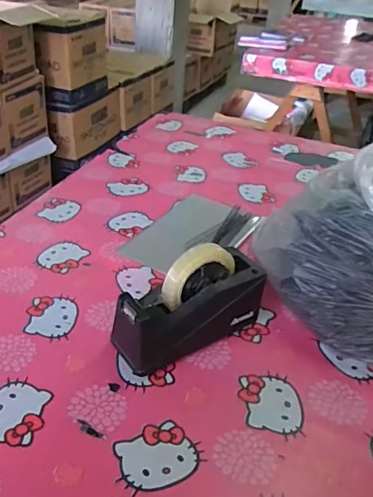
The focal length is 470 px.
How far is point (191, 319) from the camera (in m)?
0.58
